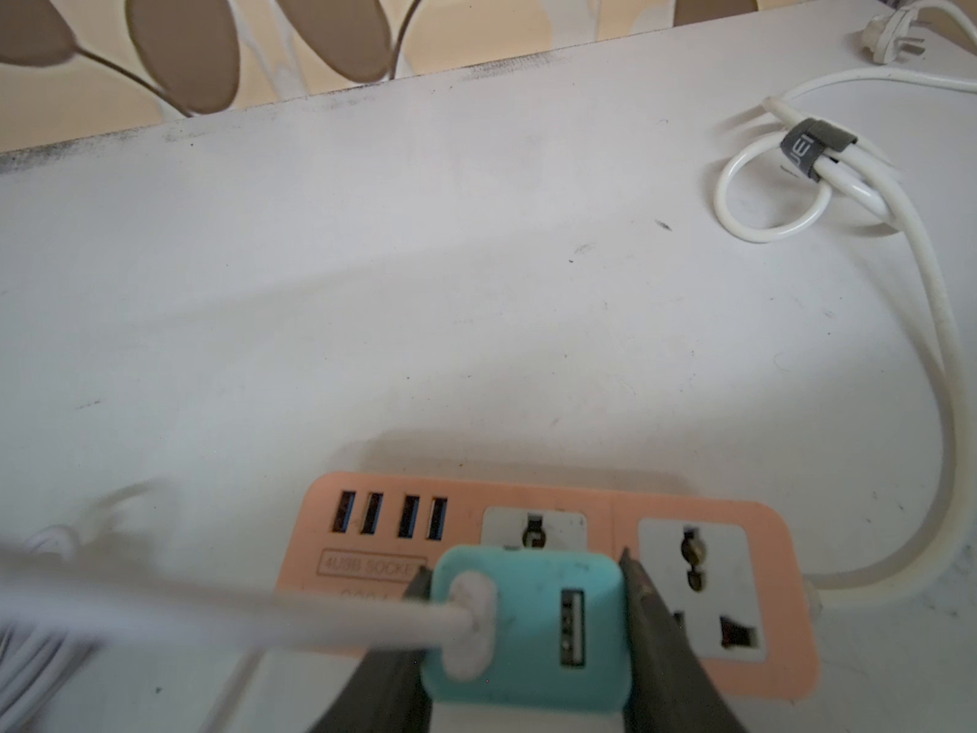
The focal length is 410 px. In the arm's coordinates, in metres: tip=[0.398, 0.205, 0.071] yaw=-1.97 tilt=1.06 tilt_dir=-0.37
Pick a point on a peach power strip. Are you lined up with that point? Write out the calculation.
Peach power strip: pixel (773, 640)
Spot straight below the gripper: (521, 593)
Offset right in the image ≈ 0.071 m
Offset up in the image ≈ -0.007 m
Image right, in the arm's axes = (cos(yaw), sin(yaw)) = (cos(-1.97), sin(-1.97)) = (-0.389, -0.921)
Image up, in the arm's axes = (-sin(yaw), cos(yaw)) = (0.921, -0.389)
Move = offset right * image right + offset up * image up = 0.071 * (-0.389, -0.921) + (-0.007) * (0.921, -0.389) = (-0.034, -0.063) m
New position = tip + move = (0.398, 0.205) + (-0.034, -0.063) = (0.364, 0.142) m
Distance to move = sqrt((-0.034)^2 + (-0.063)^2) = 0.072 m
Lined up (within 0.02 m)? 0.072 >= 0.02, so no
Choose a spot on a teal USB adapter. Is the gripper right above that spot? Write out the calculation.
Teal USB adapter: pixel (532, 640)
Spot straight below the gripper: (521, 593)
Offset right in the image ≈ 0.003 m
Offset up in the image ≈ -0.010 m
Image right, in the arm's axes = (cos(yaw), sin(yaw)) = (cos(-1.97), sin(-1.97)) = (-0.389, -0.921)
Image up, in the arm's axes = (-sin(yaw), cos(yaw)) = (0.921, -0.389)
Move = offset right * image right + offset up * image up = 0.003 * (-0.389, -0.921) + (-0.010) * (0.921, -0.389) = (-0.010, 0.001) m
New position = tip + move = (0.398, 0.205) + (-0.010, 0.001) = (0.388, 0.206) m
Distance to move = sqrt((-0.010)^2 + 0.001^2) = 0.010 m
Lined up (within 0.02 m)? 0.010 < 0.02, so yes
